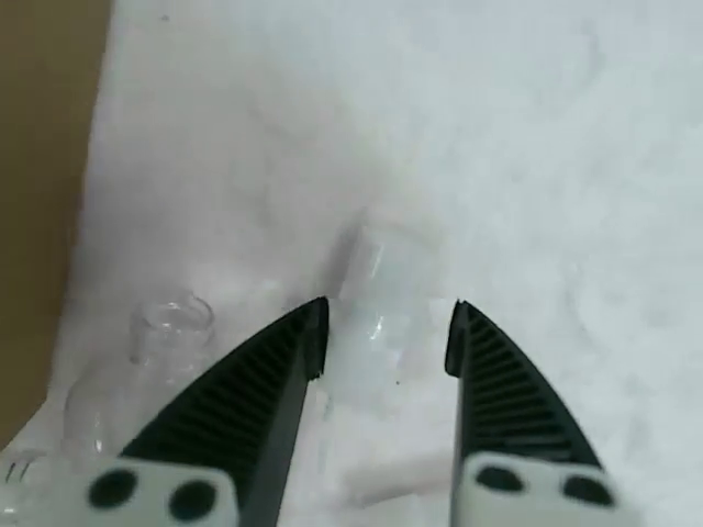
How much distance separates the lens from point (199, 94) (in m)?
0.113

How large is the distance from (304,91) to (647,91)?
0.076 m

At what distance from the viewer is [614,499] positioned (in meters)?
0.074

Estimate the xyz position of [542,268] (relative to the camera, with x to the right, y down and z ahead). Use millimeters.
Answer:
(46, 1, 126)

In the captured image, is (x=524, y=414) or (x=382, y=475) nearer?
(x=524, y=414)

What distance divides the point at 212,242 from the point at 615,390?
0.118m

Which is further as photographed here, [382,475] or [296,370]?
[382,475]

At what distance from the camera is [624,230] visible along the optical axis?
0.122 metres

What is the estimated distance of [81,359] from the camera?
141mm

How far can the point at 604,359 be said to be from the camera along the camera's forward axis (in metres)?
0.136

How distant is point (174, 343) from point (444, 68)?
99 millimetres

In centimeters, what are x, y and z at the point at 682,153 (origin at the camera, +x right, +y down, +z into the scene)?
(7.4, -2.5, 11.4)

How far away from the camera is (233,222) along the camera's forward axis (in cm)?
12.4

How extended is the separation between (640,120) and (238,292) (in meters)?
0.105

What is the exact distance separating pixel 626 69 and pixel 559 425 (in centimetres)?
7.7

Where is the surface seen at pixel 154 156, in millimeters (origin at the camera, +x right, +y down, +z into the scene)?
(-49, -26, 118)

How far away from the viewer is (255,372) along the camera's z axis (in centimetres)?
10.6

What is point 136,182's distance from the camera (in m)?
0.121

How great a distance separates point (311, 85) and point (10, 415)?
0.377 feet

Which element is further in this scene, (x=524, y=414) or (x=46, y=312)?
(x=46, y=312)

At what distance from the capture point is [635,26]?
105 millimetres
